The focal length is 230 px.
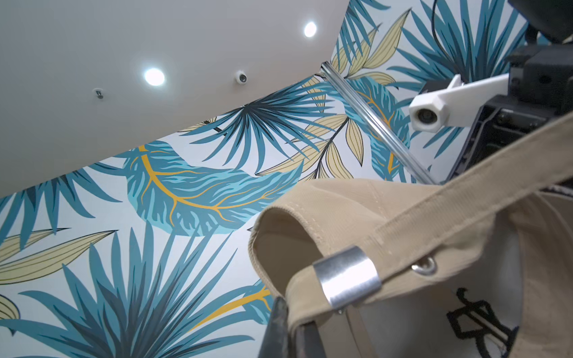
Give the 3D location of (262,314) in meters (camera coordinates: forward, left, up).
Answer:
(0.534, 0.054, -0.297)

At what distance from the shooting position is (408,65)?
25.78 inches

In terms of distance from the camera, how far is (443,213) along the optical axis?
3.09 inches

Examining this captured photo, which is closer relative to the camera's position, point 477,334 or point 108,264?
point 477,334

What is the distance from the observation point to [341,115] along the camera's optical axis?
2.772 feet

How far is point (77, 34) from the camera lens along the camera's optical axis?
405mm

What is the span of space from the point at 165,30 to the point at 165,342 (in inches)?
24.09

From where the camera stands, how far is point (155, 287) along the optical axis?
0.52 metres

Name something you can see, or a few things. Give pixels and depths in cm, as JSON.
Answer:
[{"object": "strap", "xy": [493, 172], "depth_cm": 7.7}, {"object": "metal buckle", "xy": [346, 276], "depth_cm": 8.0}]

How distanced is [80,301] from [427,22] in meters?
1.01

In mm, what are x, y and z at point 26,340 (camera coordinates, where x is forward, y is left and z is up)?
(445, 495, -288)

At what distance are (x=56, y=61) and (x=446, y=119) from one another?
0.62 m

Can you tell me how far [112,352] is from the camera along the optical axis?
461mm

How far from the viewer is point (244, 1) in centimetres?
52.7

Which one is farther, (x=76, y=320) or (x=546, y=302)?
(x=76, y=320)

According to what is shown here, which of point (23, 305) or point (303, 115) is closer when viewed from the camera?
point (23, 305)

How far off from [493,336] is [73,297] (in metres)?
0.69

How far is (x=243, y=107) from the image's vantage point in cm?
79.1
